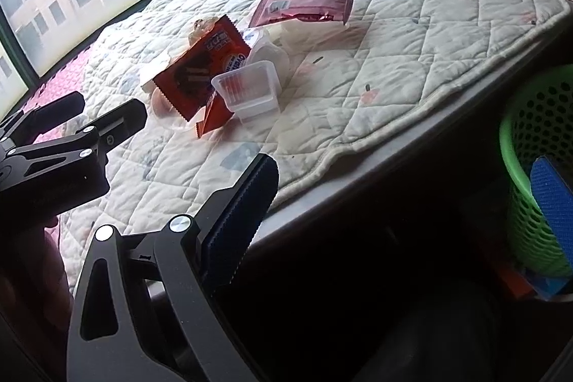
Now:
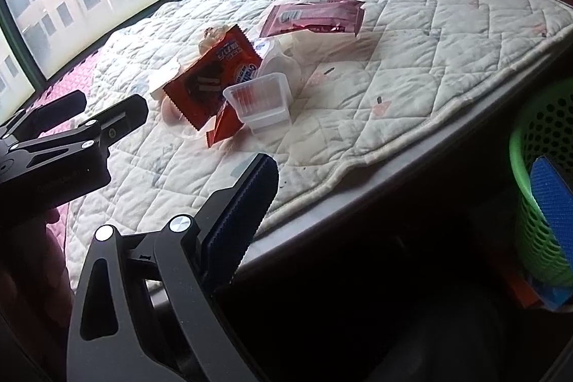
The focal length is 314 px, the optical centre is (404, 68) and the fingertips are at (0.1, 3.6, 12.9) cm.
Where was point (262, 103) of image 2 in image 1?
[250, 91]
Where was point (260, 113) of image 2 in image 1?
[248, 101]
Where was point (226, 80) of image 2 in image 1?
[215, 70]
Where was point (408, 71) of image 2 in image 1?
[396, 59]
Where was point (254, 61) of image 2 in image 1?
[242, 51]
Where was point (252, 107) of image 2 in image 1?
[240, 96]
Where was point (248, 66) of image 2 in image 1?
[237, 56]
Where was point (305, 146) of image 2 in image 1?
[293, 135]
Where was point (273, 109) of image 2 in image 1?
[261, 97]
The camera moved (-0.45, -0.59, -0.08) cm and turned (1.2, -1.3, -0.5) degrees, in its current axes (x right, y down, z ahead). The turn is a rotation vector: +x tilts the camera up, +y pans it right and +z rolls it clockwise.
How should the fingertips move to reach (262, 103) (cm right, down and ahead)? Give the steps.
Same point in image 1: (250, 91)
Lens distortion: too large to triangulate
Depth by eye ≈ 25.4 cm
Right of the camera ≈ -12.4 cm
Down from the camera ≈ 3.0 cm
From the fingertips = (right, down, depth) - fingertips = (-12.4, 3.0, 25.4) - (0.1, 3.6, 12.9) = (-12.5, -0.6, 12.5) cm
Between the fingers? no
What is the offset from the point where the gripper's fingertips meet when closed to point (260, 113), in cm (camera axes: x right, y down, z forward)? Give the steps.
Same point in image 1: (248, 101)
Lens distortion: too large to triangulate
Depth by eye ≈ 25.5 cm
Right of the camera ≈ -12.8 cm
Down from the camera ≈ 3.9 cm
From the fingertips = (right, down, depth) - fingertips = (-12.8, 3.9, 25.5) - (0.1, 3.6, 12.9) = (-12.9, 0.3, 12.6) cm
Between the fingers? no
